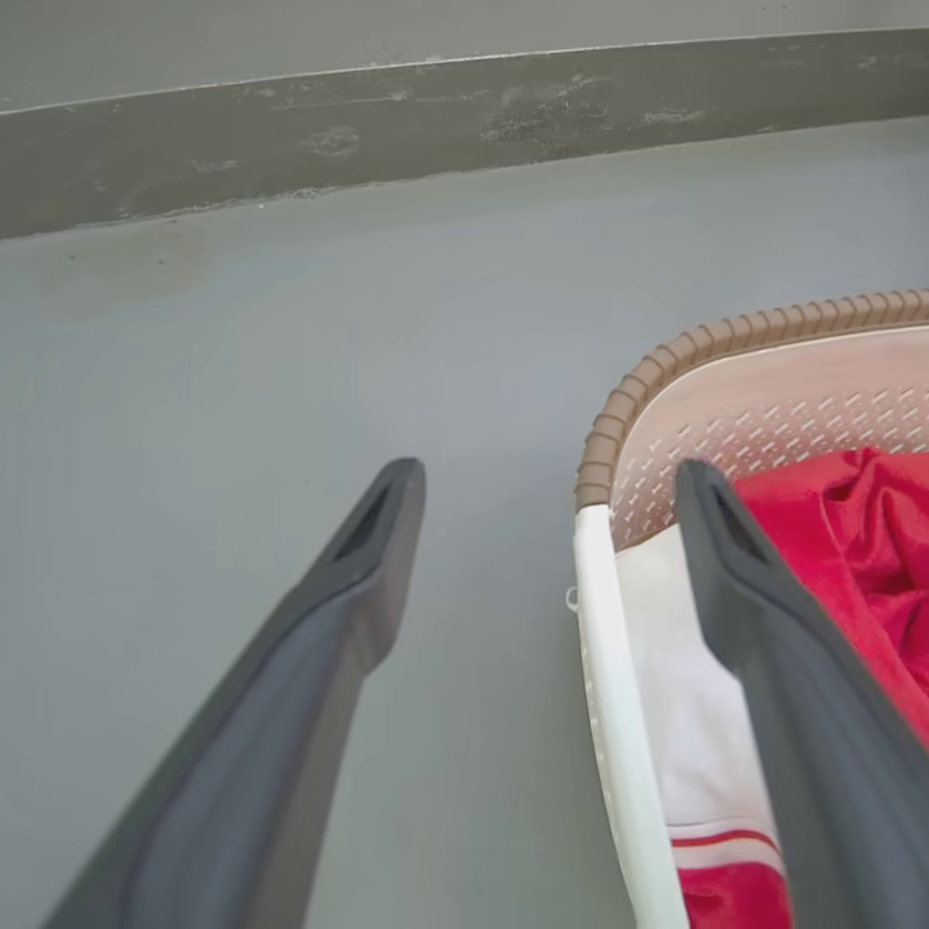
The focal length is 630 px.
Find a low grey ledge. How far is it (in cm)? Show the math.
Pixel: (349, 143)
Edge pixels: (414, 64), (429, 174)
Size in the image = √((429 - 414)² + (174 - 64)²) = 111 px
True size ≈ 6.7 cm
Distance = focal length × true size / size in the image = 630 × 6.7 / 111 = 38.0 cm
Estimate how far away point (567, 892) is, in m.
0.251
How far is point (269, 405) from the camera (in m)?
0.326
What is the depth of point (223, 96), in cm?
31.9
